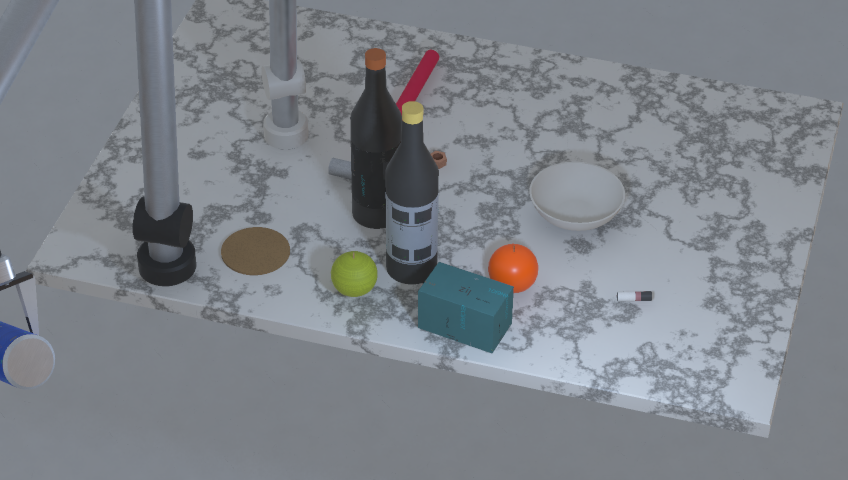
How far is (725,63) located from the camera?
16.696 feet

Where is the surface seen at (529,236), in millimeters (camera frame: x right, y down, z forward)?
(159, -5, 3218)

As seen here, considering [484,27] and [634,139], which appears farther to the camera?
[484,27]

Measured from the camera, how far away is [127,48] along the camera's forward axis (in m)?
5.12

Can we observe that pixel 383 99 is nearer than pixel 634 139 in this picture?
Yes

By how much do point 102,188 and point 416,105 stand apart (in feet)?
1.95

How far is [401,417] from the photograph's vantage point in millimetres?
4224

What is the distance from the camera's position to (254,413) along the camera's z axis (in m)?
4.23

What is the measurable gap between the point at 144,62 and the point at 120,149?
18.45 inches

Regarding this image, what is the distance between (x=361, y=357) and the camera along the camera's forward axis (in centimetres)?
434.7

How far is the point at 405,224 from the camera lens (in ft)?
10.04

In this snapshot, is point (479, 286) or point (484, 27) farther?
point (484, 27)

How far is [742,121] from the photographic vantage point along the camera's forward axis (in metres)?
3.43

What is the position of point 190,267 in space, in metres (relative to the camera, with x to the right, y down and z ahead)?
(-0.343, 0.040, 3.130)

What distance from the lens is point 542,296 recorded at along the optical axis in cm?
312.1

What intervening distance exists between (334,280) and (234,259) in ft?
0.57

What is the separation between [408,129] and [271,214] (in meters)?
0.37
